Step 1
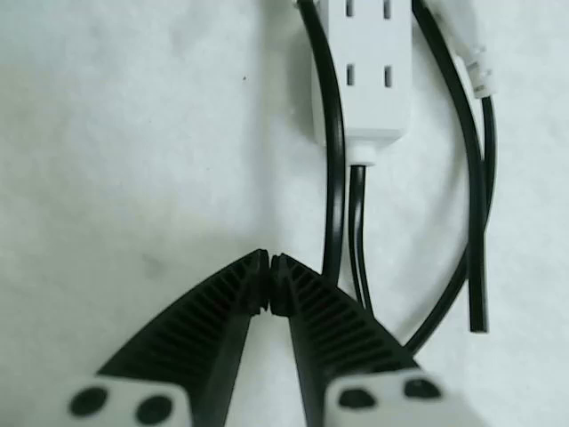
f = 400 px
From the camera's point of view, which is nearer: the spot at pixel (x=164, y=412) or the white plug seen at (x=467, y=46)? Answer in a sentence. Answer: In the comparison between the spot at pixel (x=164, y=412) and the white plug seen at (x=467, y=46), the closer to the camera is the spot at pixel (x=164, y=412).
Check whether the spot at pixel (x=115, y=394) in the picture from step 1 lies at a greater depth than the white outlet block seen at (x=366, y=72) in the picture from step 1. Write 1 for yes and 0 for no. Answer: 0
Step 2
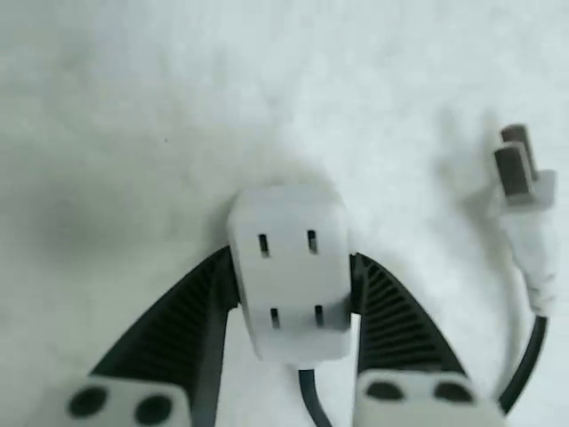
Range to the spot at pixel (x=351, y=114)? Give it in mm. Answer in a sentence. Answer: Looking through the camera, the spot at pixel (x=351, y=114) is about 108 mm away.
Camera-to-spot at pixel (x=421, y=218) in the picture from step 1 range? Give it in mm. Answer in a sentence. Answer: The distance between the lens and the spot at pixel (x=421, y=218) in the picture from step 1 is 139 mm.
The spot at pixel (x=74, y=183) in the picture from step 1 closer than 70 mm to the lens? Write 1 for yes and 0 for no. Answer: 0
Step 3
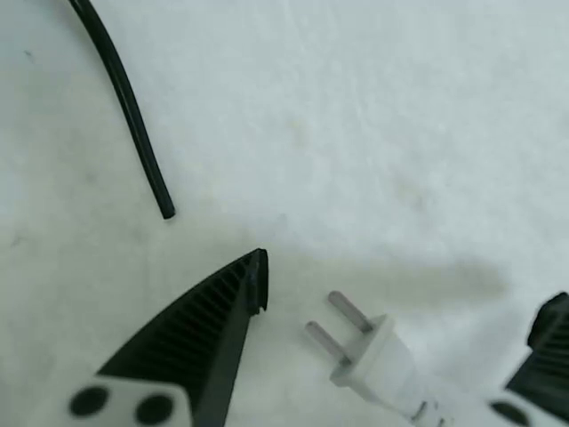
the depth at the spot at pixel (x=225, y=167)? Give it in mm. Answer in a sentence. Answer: The range from the camera to the spot at pixel (x=225, y=167) is 125 mm.
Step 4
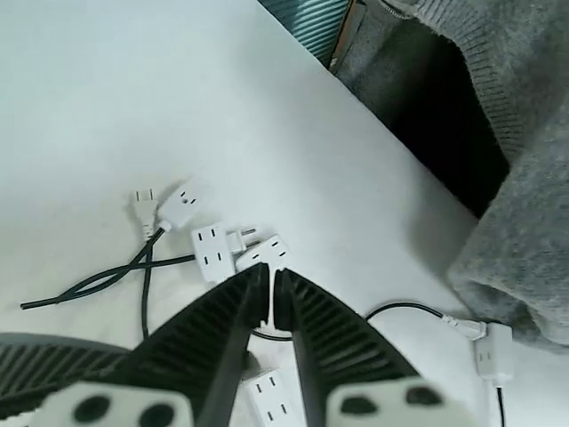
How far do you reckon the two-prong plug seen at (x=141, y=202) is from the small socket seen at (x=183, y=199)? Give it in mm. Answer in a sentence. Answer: Measured point to point, the two-prong plug seen at (x=141, y=202) and the small socket seen at (x=183, y=199) are 39 mm apart.
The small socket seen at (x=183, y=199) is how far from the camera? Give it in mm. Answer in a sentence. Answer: The small socket seen at (x=183, y=199) has a depth from the camera of 397 mm.
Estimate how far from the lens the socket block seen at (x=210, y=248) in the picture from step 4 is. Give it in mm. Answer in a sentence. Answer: The socket block seen at (x=210, y=248) in the picture from step 4 has a depth from the camera of 364 mm.
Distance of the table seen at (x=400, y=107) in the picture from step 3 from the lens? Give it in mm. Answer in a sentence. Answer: The distance between the lens and the table seen at (x=400, y=107) in the picture from step 3 is 116 mm.
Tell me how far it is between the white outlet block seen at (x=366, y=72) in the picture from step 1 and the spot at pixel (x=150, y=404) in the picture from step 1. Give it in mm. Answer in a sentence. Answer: Between the white outlet block seen at (x=366, y=72) in the picture from step 1 and the spot at pixel (x=150, y=404) in the picture from step 1, the distance is 102 mm.
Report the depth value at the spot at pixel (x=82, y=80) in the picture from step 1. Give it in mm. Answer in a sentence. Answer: Along the camera's viewing axis, the spot at pixel (x=82, y=80) in the picture from step 1 is 138 mm out.
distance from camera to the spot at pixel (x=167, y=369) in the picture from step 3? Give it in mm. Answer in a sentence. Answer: As far as I can tell, the spot at pixel (x=167, y=369) in the picture from step 3 is 84 mm from the camera.
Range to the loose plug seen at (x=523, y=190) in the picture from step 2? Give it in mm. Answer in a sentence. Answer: Relative to the camera, the loose plug seen at (x=523, y=190) in the picture from step 2 sits at a depth of 94 mm.
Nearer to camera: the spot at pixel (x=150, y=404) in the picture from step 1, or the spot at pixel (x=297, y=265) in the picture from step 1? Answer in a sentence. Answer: The spot at pixel (x=150, y=404) in the picture from step 1 and the spot at pixel (x=297, y=265) in the picture from step 1 differ in depth, and the closer of them is the spot at pixel (x=150, y=404) in the picture from step 1.
